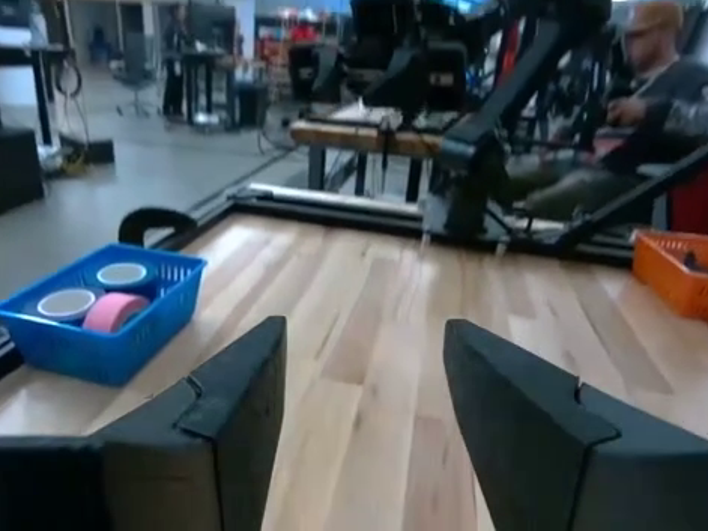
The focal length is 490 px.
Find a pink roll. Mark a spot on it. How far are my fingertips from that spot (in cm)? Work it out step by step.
Where the fingertips would meet: pixel (369, 350), depth: about 11.0 cm
Pink roll: pixel (118, 310), depth: about 37.2 cm
Forward = object depth - fingertip depth = 37.2 - 11.0 = 26.2 cm
Right of the fingertips: about -16.8 cm
Down from the fingertips: about 1.6 cm
Distance = sqrt(forward^2 + right^2 + down^2) = sqrt(26.2^2 + (-16.8)^2 + 1.6^2) = 31.2 cm
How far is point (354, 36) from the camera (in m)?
0.504
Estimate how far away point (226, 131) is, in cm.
490.5
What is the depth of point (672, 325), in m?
0.544
